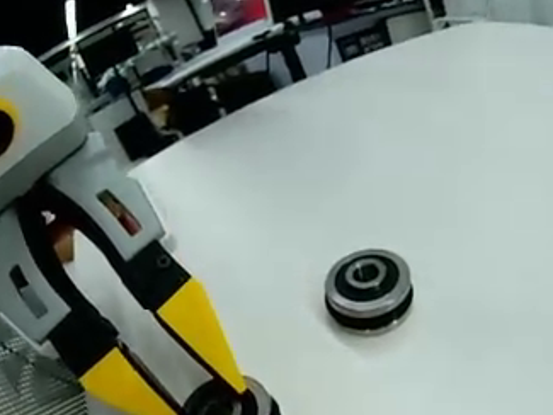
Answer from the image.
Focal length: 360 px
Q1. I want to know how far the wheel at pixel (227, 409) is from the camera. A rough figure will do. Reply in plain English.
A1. The z-distance from the camera to the wheel at pixel (227, 409) is 12 centimeters.

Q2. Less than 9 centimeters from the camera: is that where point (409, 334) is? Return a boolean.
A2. False

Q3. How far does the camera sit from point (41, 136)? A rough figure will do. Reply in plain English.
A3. Measured from the camera, point (41, 136) is 11 centimeters away.

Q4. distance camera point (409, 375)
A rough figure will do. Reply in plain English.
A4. The estimated depth of point (409, 375) from the camera is 13 centimeters.

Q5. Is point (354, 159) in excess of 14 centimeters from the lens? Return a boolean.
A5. True

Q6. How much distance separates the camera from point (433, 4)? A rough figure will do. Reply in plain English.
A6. Point (433, 4) appears at a camera distance of 185 centimeters.

